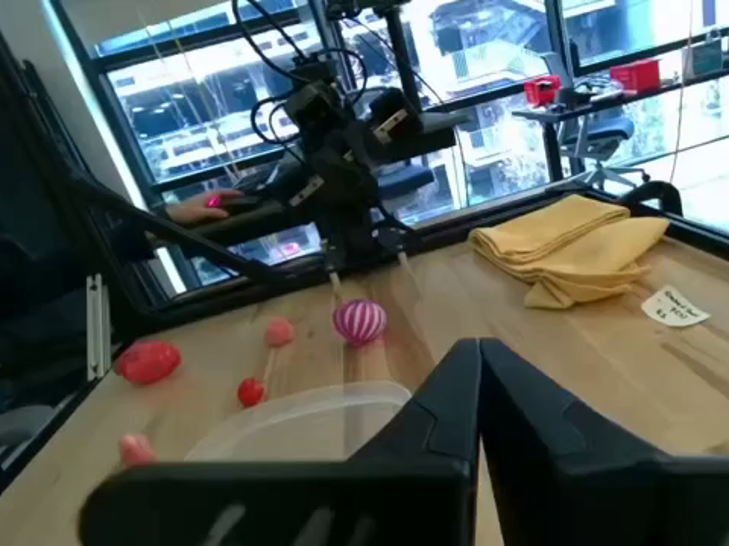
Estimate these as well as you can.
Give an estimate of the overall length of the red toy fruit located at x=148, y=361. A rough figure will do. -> approximately 7 cm
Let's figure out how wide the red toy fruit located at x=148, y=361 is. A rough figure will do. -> approximately 5 cm
